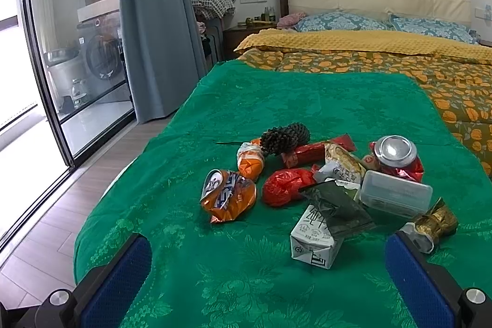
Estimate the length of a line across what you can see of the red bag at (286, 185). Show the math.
Real size ≈ 4.4 cm
Opposite edges: (281, 170), (292, 199)
Size in the image = √((292 - 281)² + (199 - 170)²) = 31 px
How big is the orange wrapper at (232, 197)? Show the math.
Real size ≈ 7.3 cm
Opposite edges: (202, 195), (255, 200)
Size in the image = √((255 - 202)² + (200 - 195)²) = 53 px
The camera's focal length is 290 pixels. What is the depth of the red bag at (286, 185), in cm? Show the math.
Distance = focal length × real size / size in the image = 290 × 4.4 / 31 = 41.2 cm
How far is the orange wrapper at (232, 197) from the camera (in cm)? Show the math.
Distance = focal length × real size / size in the image = 290 × 7.3 / 53 = 39.9 cm
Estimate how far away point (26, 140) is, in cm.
190.4
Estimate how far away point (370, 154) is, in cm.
50.2
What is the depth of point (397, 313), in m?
0.238
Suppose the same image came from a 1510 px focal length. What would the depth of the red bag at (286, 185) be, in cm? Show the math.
Distance = focal length × real size / size in the image = 1510 × 4.4 / 31 = 214.3 cm
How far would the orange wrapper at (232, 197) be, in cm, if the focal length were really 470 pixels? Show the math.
Distance = focal length × real size / size in the image = 470 × 7.3 / 53 = 64.7 cm
